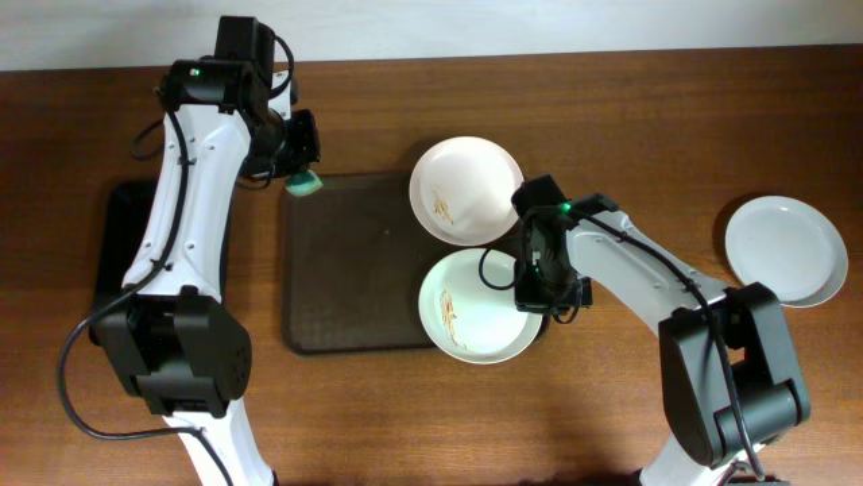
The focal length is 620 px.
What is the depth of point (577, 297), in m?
0.810
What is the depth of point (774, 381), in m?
0.472
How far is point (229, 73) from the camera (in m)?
0.562
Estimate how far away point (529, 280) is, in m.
0.820
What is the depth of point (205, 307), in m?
0.466
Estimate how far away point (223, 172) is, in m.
0.541
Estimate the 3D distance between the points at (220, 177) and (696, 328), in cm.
40.9
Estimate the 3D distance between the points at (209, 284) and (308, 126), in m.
0.296
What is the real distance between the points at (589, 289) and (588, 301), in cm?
1.8
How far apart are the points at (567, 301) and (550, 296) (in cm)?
3.0
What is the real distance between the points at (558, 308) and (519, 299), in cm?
5.9
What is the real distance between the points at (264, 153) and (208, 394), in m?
0.288
